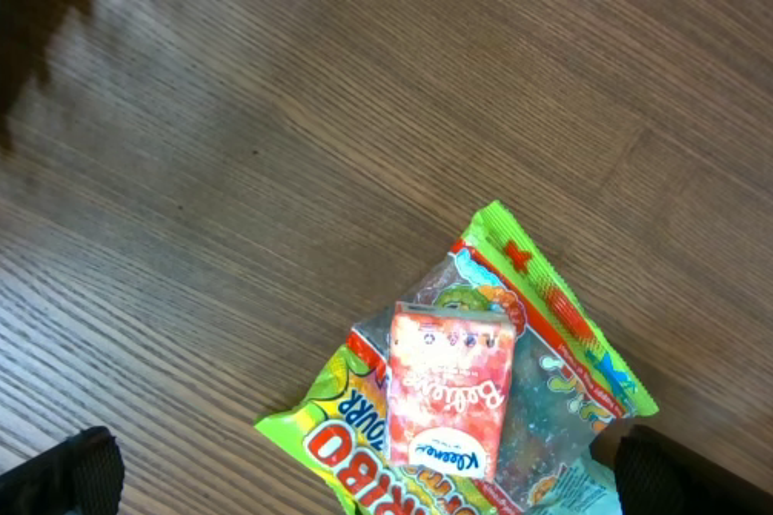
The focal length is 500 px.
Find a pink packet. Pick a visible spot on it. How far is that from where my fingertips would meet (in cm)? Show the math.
Where the fingertips would meet: at (367, 454), depth ≈ 9.5 cm
Pink packet: at (451, 343), depth ≈ 20.7 cm
Forward = object depth − fingertip depth = 20.7 − 9.5 = 11.2 cm
Right of the fingertips ≈ 3.3 cm
Down from the fingertips ≈ -0.6 cm
Total distance = √(forward² + right² + down²) = √(11.2² + 3.3² + (-0.6)²) = 11.7 cm
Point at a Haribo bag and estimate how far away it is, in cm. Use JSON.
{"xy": [420, 509], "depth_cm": 24.9}
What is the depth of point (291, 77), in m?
0.241
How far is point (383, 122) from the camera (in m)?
0.247
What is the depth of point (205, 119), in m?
0.240
